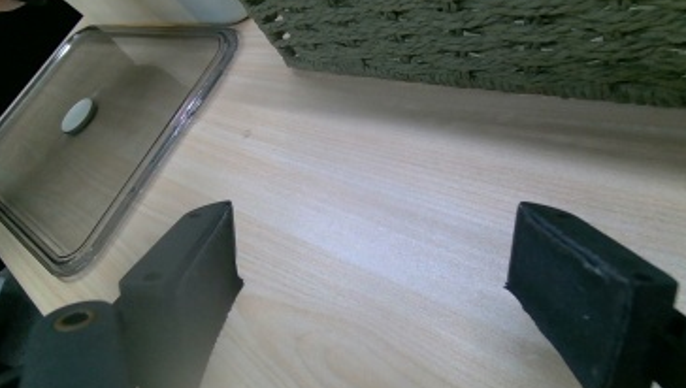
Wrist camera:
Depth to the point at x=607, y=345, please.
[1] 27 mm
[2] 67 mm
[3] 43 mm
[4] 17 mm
2
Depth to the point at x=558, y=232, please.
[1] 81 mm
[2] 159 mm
1
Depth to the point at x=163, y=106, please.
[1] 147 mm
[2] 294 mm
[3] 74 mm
2
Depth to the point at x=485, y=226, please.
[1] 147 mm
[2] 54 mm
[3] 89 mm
1
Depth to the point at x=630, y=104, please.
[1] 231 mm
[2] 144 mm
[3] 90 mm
2
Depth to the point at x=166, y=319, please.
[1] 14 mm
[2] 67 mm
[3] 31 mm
2
